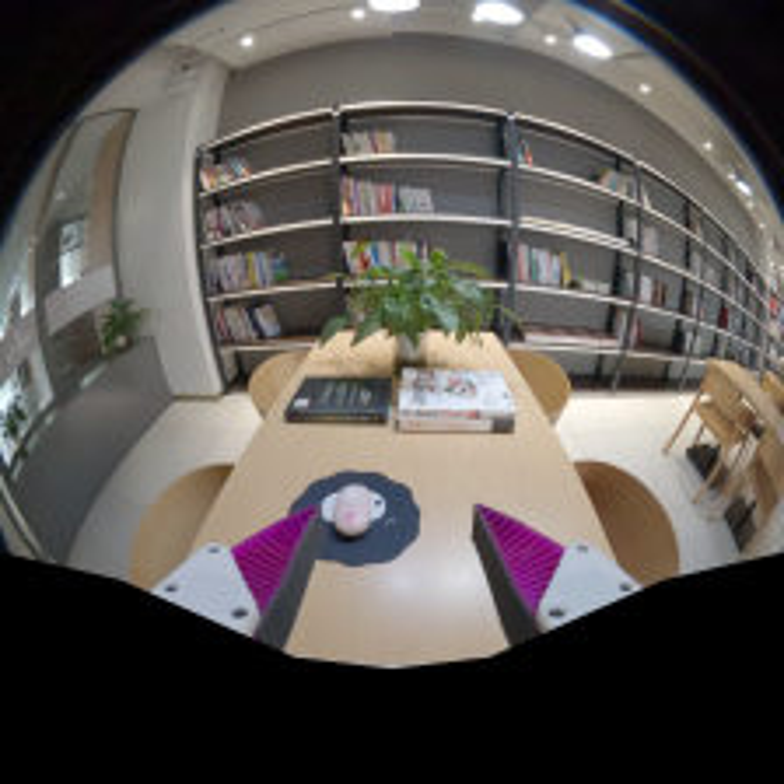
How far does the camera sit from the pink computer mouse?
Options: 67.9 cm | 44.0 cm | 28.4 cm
44.0 cm
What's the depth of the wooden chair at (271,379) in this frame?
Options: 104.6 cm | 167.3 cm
104.6 cm
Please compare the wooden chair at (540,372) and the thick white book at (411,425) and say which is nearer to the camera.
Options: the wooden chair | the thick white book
the thick white book
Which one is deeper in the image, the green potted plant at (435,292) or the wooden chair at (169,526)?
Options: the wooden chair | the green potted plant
the green potted plant
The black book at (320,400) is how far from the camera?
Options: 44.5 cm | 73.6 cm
73.6 cm
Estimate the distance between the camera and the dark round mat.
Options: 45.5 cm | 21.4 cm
45.5 cm
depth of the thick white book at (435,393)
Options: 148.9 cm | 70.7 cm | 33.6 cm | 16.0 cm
70.7 cm
